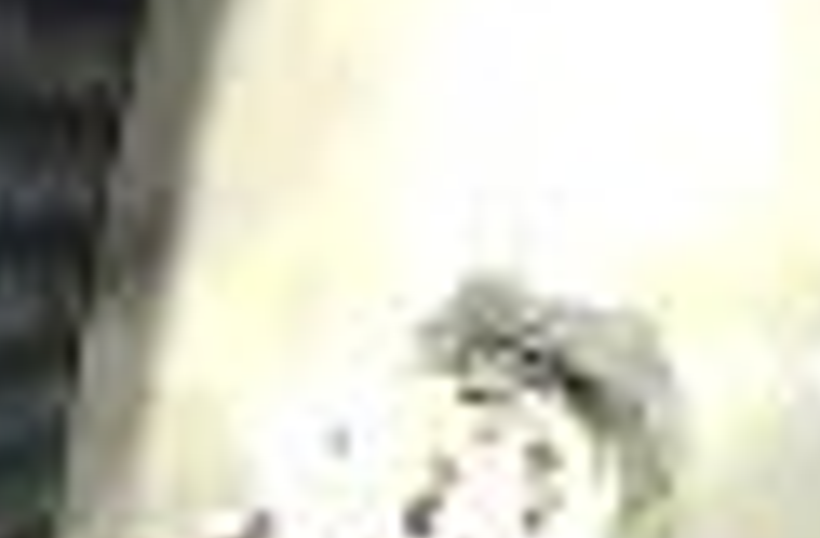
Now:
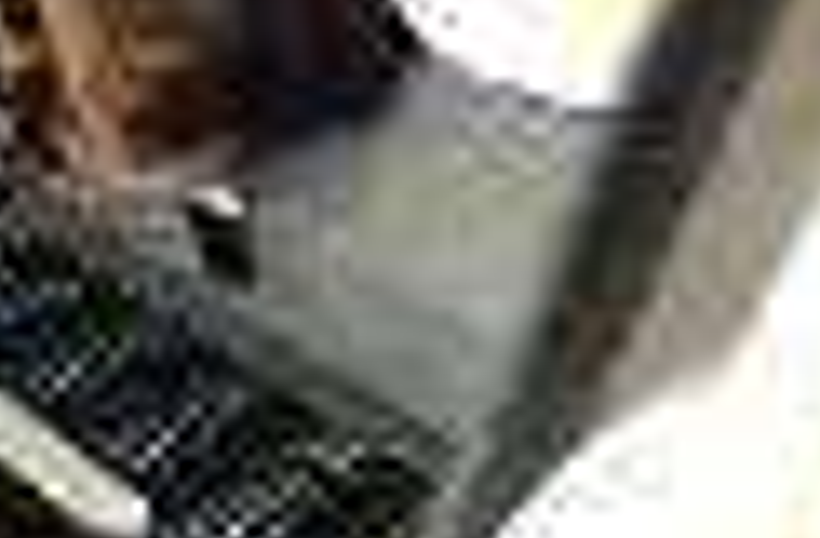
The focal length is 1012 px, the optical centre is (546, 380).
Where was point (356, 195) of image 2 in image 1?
out of view
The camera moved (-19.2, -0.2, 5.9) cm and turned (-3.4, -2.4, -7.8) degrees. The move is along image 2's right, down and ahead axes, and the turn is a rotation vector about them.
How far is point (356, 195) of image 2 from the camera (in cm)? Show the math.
Same point in image 1: out of view, so can't triangulate
Depth by eye ~ 32.5 cm
